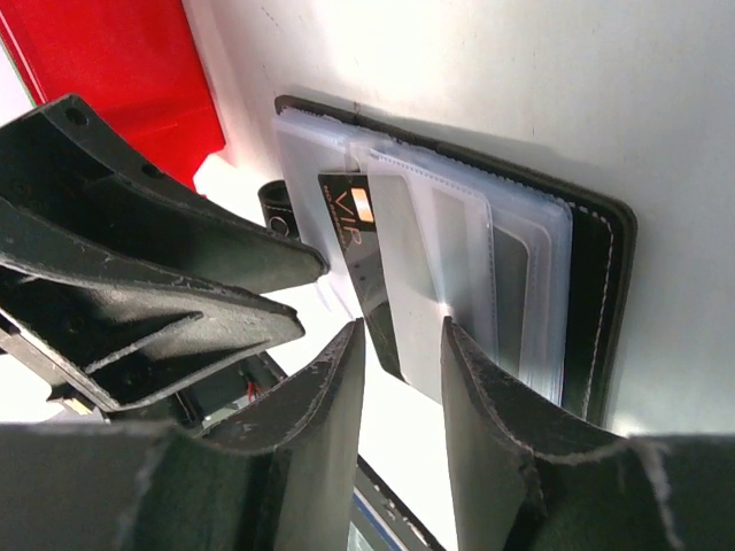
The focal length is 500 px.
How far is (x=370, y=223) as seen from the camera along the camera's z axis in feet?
0.54

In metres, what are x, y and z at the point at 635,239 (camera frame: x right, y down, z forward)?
(0.053, -0.007, 0.094)

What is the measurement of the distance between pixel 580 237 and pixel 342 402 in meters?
0.06

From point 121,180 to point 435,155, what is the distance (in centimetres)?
13.0

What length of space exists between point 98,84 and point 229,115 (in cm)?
6.1

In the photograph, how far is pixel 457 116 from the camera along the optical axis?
0.12m

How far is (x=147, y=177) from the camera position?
20.6 cm

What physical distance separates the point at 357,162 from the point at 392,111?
19 millimetres

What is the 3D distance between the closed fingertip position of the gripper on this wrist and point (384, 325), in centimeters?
4.0

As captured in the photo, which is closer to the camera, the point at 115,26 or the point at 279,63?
the point at 279,63

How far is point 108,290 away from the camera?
17.9 cm

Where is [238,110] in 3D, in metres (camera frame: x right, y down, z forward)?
(-0.066, -0.085, 0.262)

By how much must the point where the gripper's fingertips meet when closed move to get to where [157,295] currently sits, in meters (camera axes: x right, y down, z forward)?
(-0.082, -0.010, 0.027)

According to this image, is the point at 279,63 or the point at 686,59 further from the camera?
the point at 279,63

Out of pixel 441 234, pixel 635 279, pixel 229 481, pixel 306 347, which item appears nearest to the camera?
pixel 229 481

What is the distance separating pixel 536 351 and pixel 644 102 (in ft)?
0.21

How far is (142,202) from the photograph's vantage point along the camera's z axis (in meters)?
0.20

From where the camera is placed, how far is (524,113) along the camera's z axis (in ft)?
0.35

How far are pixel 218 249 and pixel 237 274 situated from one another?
14 mm

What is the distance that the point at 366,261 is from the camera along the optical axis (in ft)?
0.58

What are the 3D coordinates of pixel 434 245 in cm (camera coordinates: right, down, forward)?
(1.9, -0.9, 14.0)

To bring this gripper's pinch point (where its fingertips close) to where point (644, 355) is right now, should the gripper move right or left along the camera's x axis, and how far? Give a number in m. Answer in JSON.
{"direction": "right", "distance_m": 0.051}

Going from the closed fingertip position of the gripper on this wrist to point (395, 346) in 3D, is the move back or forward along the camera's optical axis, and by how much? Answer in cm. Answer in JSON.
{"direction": "forward", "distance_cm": 3.8}

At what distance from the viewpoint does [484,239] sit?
0.12m

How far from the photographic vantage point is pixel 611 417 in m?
0.12

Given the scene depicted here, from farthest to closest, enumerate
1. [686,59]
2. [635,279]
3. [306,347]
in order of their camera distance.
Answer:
[306,347]
[635,279]
[686,59]

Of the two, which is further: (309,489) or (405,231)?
(405,231)
